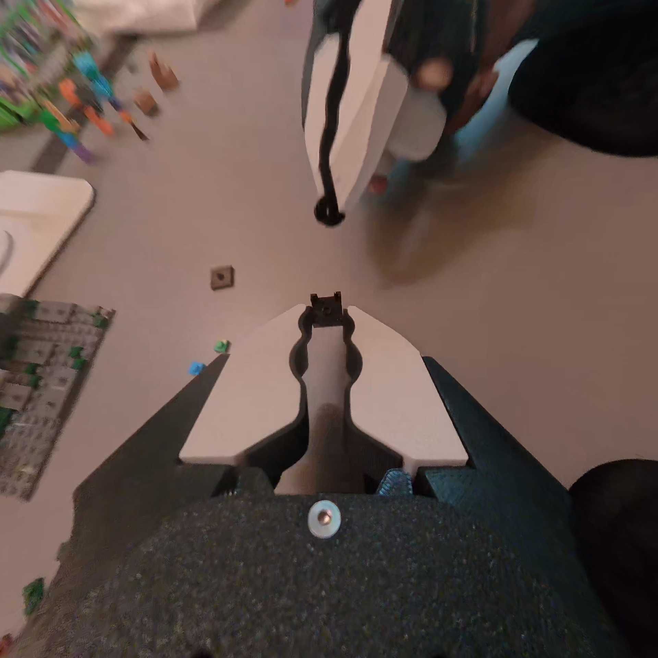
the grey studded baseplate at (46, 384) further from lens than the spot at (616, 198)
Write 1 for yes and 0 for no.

1

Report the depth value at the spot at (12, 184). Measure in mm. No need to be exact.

296 mm

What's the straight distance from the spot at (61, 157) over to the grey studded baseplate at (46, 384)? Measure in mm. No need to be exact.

272 mm

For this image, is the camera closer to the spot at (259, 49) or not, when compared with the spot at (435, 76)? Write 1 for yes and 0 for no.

0

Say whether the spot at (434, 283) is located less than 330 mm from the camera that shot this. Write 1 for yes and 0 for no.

1

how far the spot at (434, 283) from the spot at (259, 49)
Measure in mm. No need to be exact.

346 mm

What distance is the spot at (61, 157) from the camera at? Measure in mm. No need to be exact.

305 mm

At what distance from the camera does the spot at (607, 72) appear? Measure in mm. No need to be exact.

182 mm

